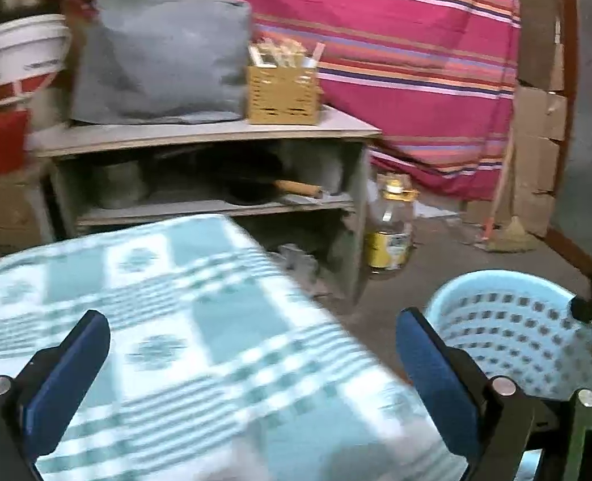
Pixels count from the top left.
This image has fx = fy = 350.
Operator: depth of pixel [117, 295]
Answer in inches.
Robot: About 13 inches
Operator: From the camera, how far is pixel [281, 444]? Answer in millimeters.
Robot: About 212 millimeters
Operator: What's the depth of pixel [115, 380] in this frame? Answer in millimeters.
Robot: About 245 millimeters
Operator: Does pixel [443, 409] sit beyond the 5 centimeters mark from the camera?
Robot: Yes
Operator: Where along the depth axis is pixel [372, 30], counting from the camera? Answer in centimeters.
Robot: About 99 centimeters
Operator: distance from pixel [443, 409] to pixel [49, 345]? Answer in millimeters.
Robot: About 331 millimeters
